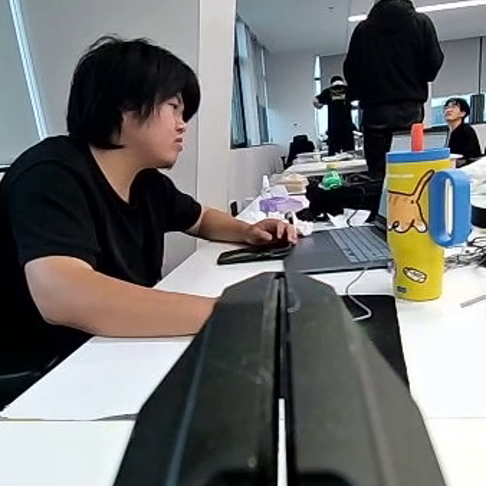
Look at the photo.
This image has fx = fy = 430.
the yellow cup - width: 10.7 cm
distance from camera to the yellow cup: 56.5 cm
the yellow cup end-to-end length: 20.3 cm
